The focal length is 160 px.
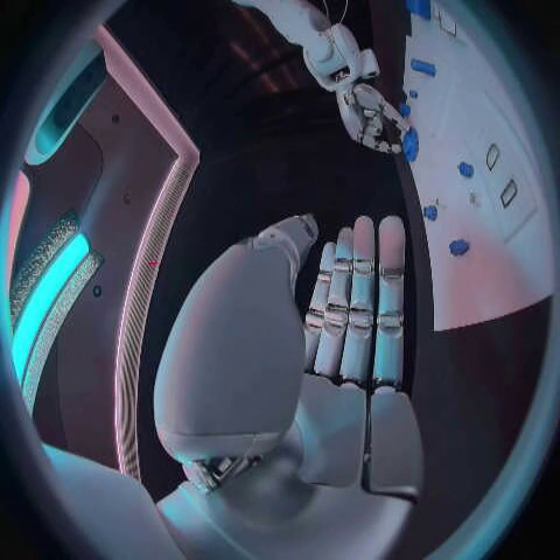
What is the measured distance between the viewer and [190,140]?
1507mm

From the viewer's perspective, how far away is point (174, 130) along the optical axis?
129.8cm
